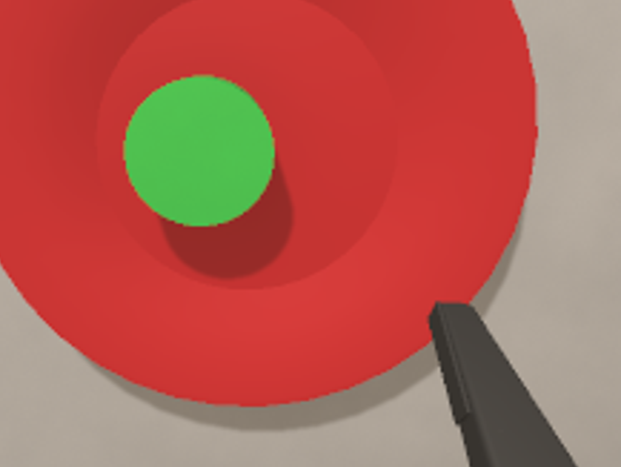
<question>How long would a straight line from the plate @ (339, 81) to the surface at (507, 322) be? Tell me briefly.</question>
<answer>The plate @ (339, 81) and the surface at (507, 322) sit about 0.127 metres from each other.</answer>
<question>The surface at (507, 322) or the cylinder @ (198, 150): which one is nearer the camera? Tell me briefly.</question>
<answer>For the surface at (507, 322) versus the cylinder @ (198, 150), closer to the camera is the cylinder @ (198, 150).</answer>
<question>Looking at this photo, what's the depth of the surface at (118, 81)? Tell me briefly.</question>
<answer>From the lens, the surface at (118, 81) is about 0.190 metres away.</answer>
